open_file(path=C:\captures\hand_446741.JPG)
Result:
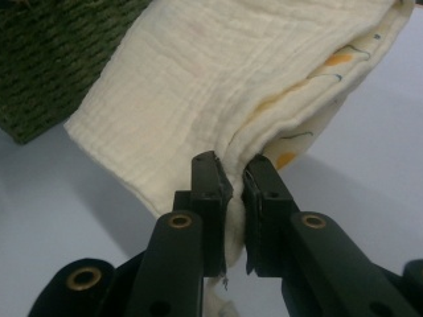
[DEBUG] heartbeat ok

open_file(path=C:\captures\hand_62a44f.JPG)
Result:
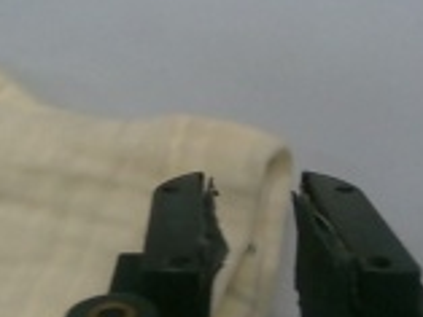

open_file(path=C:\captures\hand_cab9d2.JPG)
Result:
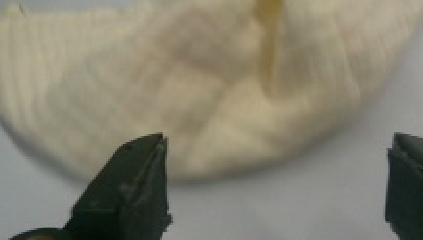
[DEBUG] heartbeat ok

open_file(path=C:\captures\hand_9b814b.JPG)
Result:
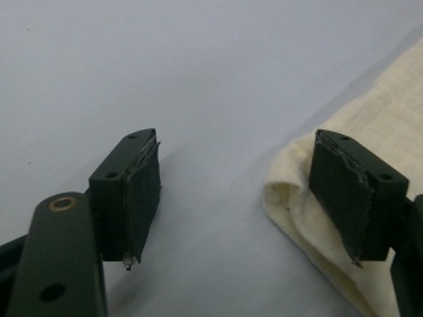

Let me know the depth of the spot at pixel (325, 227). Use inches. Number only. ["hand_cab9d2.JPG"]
6.2
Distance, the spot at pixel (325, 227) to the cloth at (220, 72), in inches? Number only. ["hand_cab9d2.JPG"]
3.0
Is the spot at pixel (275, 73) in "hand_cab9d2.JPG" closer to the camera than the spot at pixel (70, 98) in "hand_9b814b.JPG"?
no
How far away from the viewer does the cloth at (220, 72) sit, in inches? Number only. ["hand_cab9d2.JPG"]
7.0
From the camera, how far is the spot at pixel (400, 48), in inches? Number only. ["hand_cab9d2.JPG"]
8.1
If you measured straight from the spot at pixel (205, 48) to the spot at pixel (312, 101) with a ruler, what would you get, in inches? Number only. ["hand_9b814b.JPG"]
2.3
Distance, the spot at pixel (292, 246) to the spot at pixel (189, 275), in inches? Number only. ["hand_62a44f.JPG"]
2.8
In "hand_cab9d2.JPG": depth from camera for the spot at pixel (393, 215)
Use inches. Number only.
3.7
